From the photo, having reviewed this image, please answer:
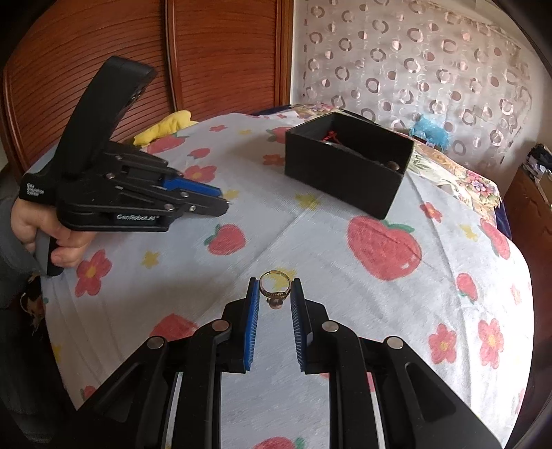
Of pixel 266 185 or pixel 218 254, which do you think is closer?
pixel 218 254

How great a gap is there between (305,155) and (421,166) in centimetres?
97.9

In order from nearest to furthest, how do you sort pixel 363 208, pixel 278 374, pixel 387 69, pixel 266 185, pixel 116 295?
1. pixel 278 374
2. pixel 116 295
3. pixel 363 208
4. pixel 266 185
5. pixel 387 69

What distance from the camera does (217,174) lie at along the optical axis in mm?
250

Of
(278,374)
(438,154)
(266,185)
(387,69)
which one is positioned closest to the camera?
(278,374)

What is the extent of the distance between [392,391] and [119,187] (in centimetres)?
17.4

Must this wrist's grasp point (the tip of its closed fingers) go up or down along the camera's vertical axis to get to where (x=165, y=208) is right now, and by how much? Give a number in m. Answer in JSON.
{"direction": "up", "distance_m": 0.053}

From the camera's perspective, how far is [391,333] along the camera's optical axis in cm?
12.3

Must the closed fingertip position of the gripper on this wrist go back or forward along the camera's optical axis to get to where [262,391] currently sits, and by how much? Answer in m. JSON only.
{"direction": "back", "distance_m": 0.028}

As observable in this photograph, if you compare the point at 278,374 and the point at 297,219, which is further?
the point at 297,219

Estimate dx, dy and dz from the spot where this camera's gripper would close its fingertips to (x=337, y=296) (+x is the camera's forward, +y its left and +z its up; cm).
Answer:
(1.6, -4.4, -1.0)

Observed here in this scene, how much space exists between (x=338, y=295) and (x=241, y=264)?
7.8 cm

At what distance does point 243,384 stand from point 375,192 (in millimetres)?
192

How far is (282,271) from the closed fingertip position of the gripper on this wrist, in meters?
0.03

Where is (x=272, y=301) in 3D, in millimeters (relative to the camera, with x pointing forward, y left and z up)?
(120, 2, -40)

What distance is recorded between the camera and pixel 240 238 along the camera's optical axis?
182mm

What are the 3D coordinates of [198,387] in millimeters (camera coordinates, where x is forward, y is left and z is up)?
(44, 21, -42)

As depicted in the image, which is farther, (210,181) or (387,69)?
(387,69)

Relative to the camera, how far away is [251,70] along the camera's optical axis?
912 millimetres

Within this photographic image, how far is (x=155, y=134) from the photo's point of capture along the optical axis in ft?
1.71

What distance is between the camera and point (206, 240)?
0.18 metres

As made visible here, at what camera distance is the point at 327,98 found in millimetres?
1827

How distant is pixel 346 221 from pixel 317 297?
8.6 centimetres

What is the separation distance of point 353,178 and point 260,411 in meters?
0.20

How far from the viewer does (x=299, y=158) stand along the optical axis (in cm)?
21.9

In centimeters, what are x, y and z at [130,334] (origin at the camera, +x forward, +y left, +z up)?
(11.8, 10.8, -7.6)

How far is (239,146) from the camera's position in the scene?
11.92 inches
